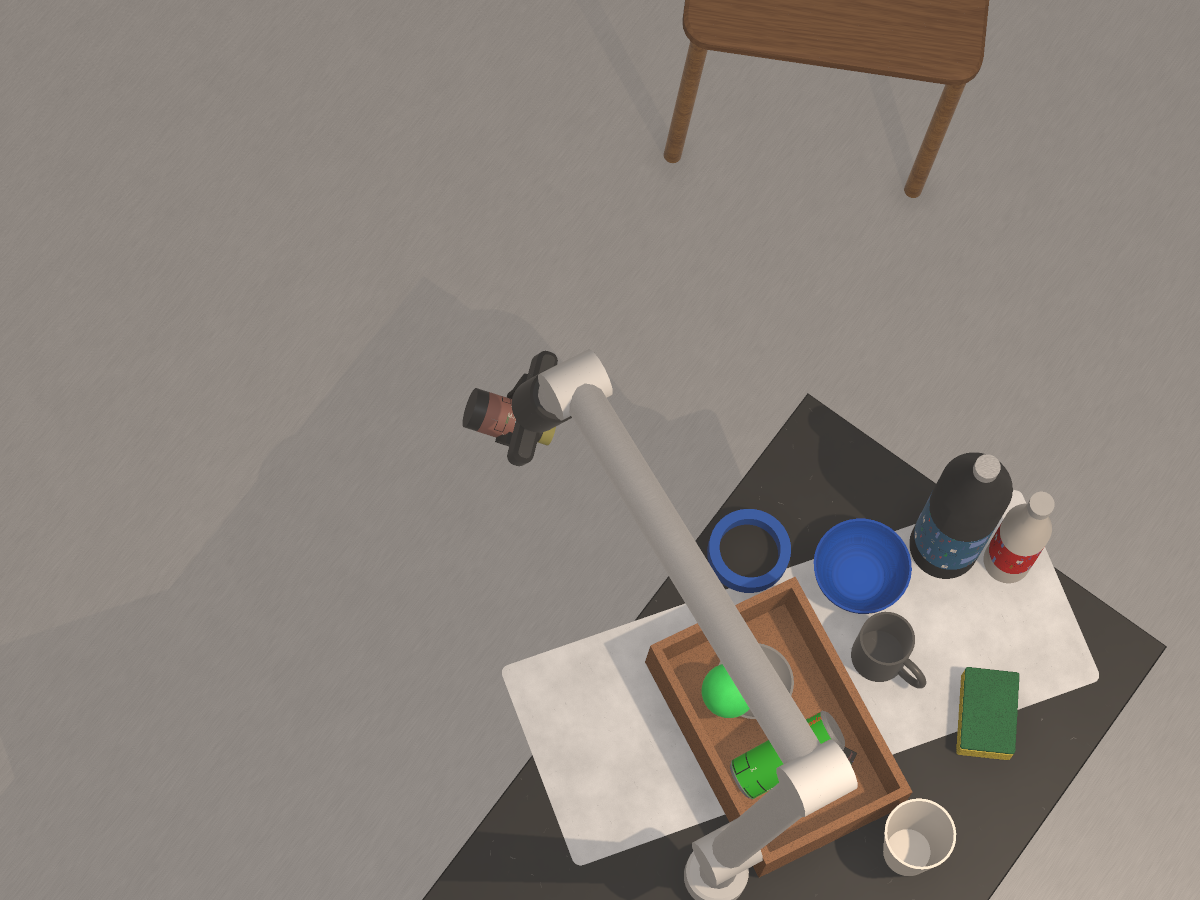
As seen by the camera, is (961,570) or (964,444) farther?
(964,444)

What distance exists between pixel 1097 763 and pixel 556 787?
1.311m

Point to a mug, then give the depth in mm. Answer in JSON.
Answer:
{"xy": [886, 650], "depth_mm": 4622}

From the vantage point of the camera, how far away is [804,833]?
4.541 meters

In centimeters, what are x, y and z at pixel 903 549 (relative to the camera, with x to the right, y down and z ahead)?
(37.5, 12.3, 462.7)

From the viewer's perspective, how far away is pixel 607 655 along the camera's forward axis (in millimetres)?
4596

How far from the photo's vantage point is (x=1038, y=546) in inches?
178.49

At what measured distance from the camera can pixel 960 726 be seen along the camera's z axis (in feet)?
15.019

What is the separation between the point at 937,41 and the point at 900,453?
2.170ft

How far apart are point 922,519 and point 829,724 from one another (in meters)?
0.296

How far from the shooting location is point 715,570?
4624 millimetres

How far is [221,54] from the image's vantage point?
5839mm

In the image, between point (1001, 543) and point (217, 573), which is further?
point (217, 573)

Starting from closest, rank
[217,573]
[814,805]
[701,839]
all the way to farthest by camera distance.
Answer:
[814,805] → [701,839] → [217,573]

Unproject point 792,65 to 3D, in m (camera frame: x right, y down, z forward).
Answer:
(0.304, -0.606, 5.909)

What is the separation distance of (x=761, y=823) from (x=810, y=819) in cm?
50.0

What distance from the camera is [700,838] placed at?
4.386m

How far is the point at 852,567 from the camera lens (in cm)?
465.3
